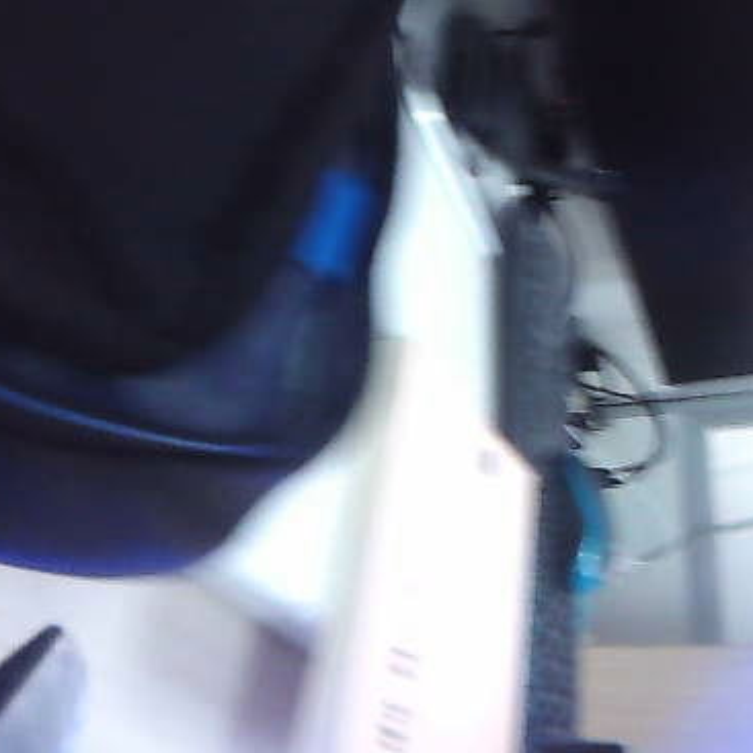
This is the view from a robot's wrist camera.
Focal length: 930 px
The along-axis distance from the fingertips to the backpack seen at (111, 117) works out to 5.0 in.
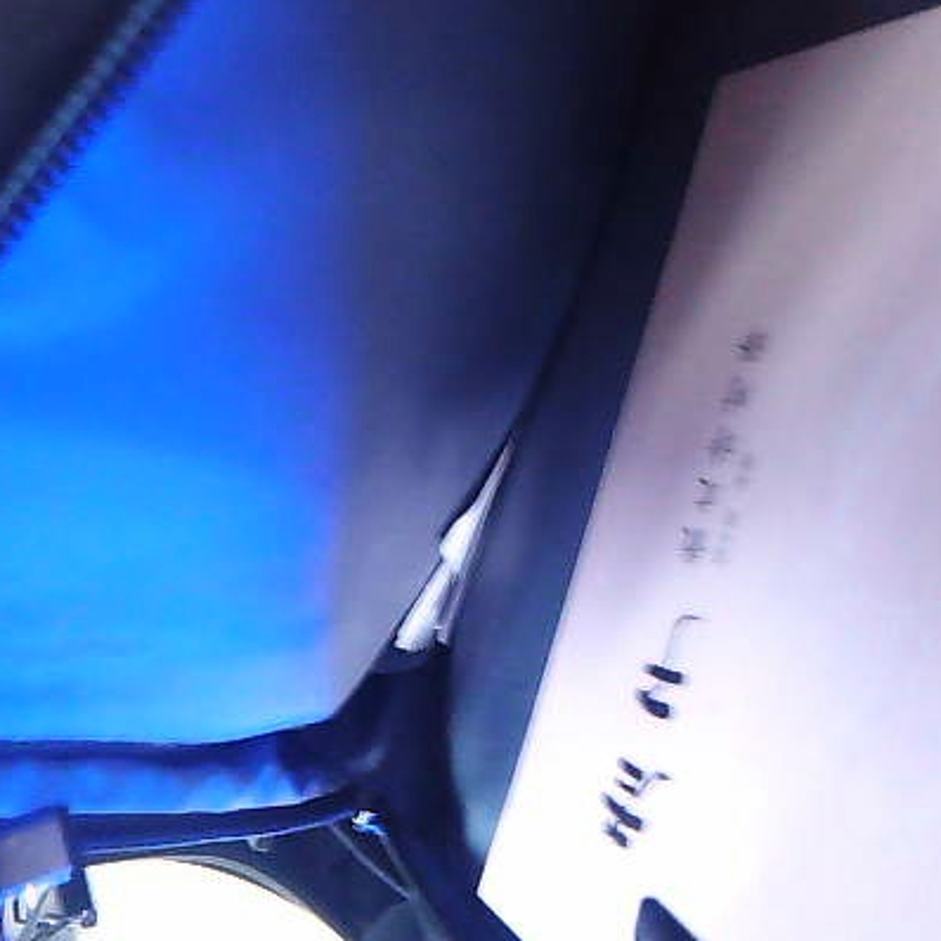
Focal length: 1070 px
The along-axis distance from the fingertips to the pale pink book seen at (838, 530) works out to 4.0 in.
